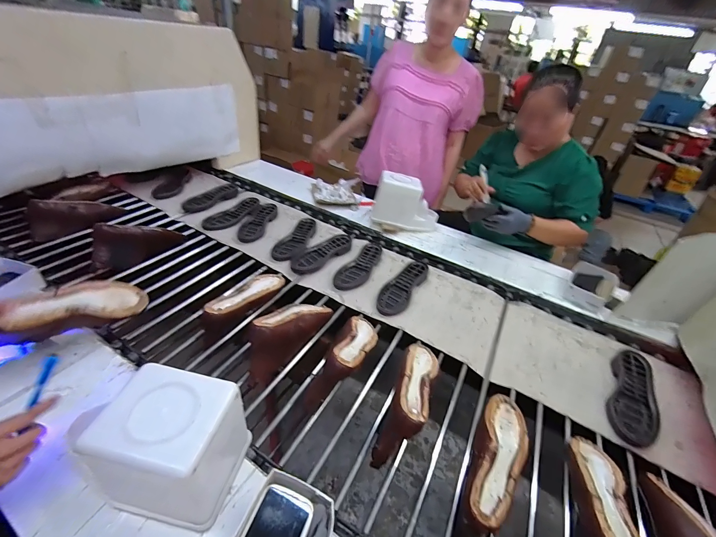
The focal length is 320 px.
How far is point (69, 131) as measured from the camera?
1.023 metres

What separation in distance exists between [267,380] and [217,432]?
27.9cm

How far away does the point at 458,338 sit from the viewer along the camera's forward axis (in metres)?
0.880

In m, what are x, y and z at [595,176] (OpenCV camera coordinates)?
(0.835, -0.324, 1.135)

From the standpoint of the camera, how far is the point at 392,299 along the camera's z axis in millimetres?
947

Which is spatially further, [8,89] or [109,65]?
[109,65]

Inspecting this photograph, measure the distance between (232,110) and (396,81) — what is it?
0.758m

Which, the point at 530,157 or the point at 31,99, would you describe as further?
the point at 530,157

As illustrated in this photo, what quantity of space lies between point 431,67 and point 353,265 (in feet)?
2.829

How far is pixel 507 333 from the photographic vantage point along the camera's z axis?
2.984ft

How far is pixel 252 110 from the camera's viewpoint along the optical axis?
5.241 ft

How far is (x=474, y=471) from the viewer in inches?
22.39

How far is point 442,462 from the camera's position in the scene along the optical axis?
2.532 feet

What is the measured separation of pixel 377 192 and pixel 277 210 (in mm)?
405

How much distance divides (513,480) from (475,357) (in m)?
0.324

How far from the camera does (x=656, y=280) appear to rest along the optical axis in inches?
33.27

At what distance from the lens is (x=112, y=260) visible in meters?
0.919

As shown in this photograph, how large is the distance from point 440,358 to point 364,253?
1.442ft

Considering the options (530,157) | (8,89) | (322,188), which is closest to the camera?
(8,89)

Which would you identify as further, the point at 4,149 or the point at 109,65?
the point at 109,65

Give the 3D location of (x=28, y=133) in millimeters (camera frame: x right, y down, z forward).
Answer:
(-962, -394, 944)

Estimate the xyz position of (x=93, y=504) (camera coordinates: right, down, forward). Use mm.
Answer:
(-383, 342, 469)

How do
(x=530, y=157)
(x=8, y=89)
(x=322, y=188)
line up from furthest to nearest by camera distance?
(x=322, y=188) → (x=530, y=157) → (x=8, y=89)
